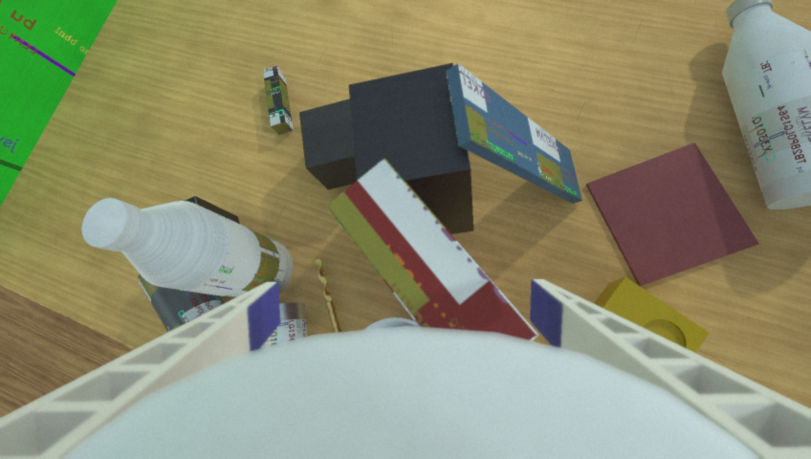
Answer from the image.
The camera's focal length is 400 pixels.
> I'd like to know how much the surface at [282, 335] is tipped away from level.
25 deg.
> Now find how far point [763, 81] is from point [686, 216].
118mm.
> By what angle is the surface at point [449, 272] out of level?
0 deg.
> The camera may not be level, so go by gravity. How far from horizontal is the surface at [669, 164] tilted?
0 deg.
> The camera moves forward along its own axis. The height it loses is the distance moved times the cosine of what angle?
18 deg.
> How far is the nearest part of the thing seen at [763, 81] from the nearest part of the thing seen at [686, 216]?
17mm.
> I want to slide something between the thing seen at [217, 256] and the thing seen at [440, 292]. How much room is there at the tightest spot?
109mm.
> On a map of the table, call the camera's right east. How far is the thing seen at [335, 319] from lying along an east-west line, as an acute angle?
71 deg.
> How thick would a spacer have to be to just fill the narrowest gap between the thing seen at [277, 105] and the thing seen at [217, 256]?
120mm.
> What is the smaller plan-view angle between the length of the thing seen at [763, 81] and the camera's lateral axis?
85 deg.
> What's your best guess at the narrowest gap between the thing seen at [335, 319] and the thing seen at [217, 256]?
24mm.
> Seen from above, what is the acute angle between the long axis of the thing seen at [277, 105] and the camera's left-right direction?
78 deg.
